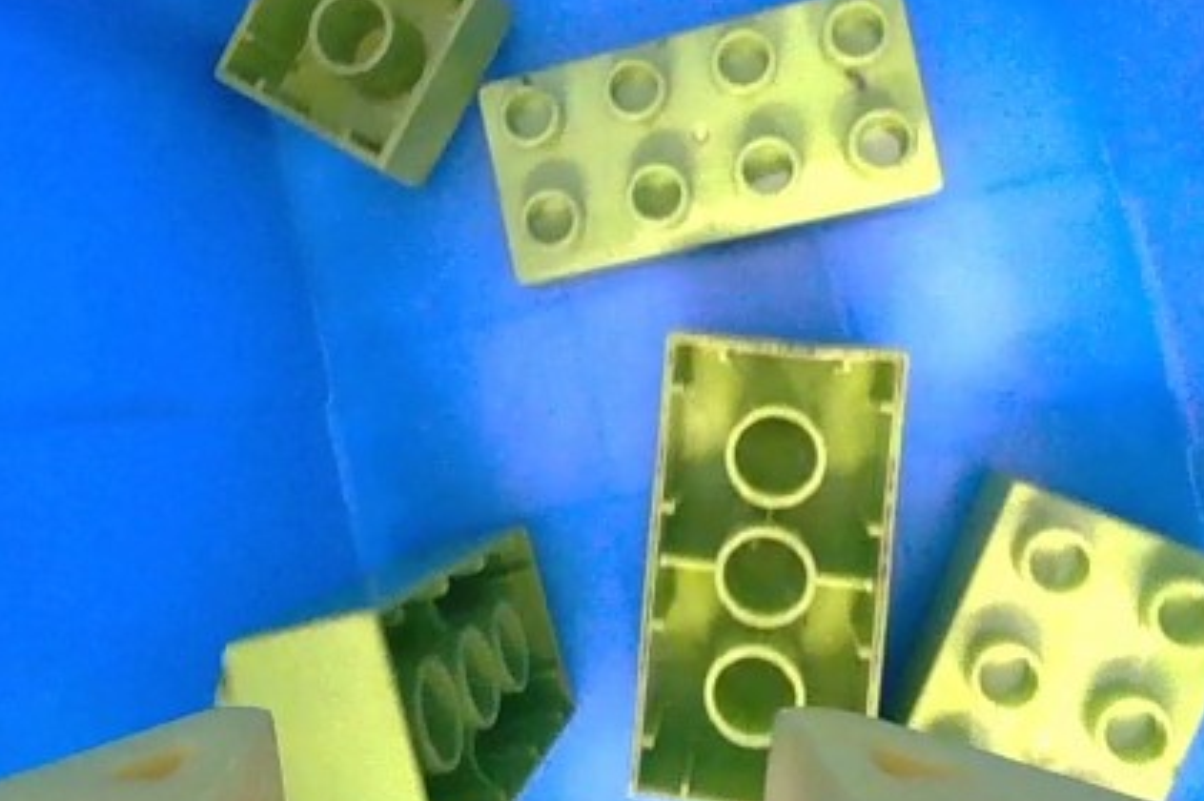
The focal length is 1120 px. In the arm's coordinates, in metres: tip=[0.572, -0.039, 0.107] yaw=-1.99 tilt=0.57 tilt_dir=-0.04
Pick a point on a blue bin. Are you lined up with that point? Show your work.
Blue bin: at (21, 376)
Where the gripper would land: (623, 625)
Gap right in the picture ≈ -0.053 m
Gap up in the picture ≈ 0.033 m
Picture right, in the arm's axes = (cos(yaw), sin(yaw)) = (cos(-1.99), sin(-1.99)) = (-0.407, -0.913)
Picture up, in the arm's axes = (-sin(yaw), cos(yaw)) = (0.913, -0.407)
Move = gap right × picture right + gap up × picture up = -0.053 × (-0.407, -0.913) + 0.033 × (0.913, -0.407) = (0.052, 0.035) m
Goal = tip + move = (0.572, -0.039) + (0.052, 0.035) = (0.624, -0.004) m
Distance to move = √(0.052² + 0.035²) = 0.063 m
Lined up (within 0.02 m)? 0.063 ≥ 0.02, so no
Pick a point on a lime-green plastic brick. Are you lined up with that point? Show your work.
Lime-green plastic brick: at (370, 32)
Where the gripper would land: (623, 625)
Gap right in the picture ≈ -0.038 m
Gap up in the picture ≈ 0.088 m
Picture right, in the arm's axes = (cos(yaw), sin(yaw)) = (cos(-1.99), sin(-1.99)) = (-0.407, -0.913)
Picture up, in the arm's axes = (-sin(yaw), cos(yaw)) = (0.913, -0.407)
Move = gap right × picture right + gap up × picture up = -0.038 × (-0.407, -0.913) + 0.088 × (0.913, -0.407) = (0.096, -0.001) m
Goal = tip + move = (0.572, -0.039) + (0.096, -0.001) = (0.668, -0.040) m
Distance to move = √(0.096² + (-0.001)²) = 0.096 m
Lined up (within 0.02 m)? 0.096 ≥ 0.02, so no
